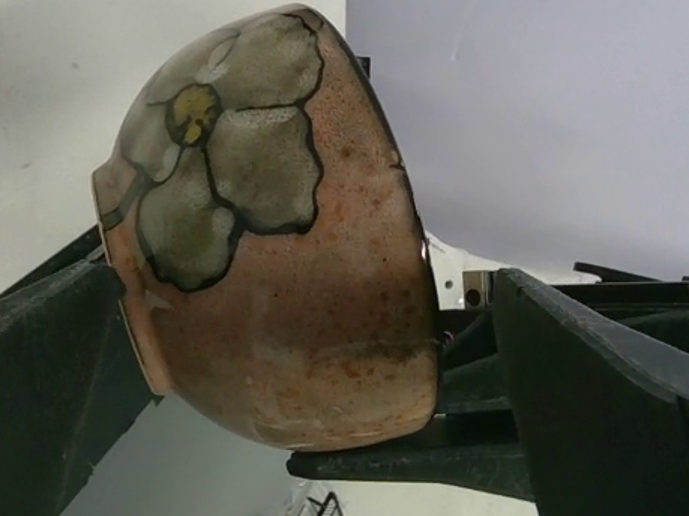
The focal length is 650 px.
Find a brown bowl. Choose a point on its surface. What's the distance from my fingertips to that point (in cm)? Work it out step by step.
Where the fingertips would meet: pixel (299, 280), depth ≈ 14.9 cm
Brown bowl: pixel (261, 228), depth ≈ 13.7 cm
Ahead = object depth − fingertip depth = 13.7 − 14.9 = -1.2 cm
Right of the fingertips ≈ -0.8 cm
Down from the fingertips ≈ -1.2 cm
Total distance = √(ahead² + right² + down²) = √((-1.2)² + (-0.8)² + (-1.2)²) = 1.9 cm
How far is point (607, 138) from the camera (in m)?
0.664
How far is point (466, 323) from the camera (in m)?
0.225
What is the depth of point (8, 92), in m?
0.301
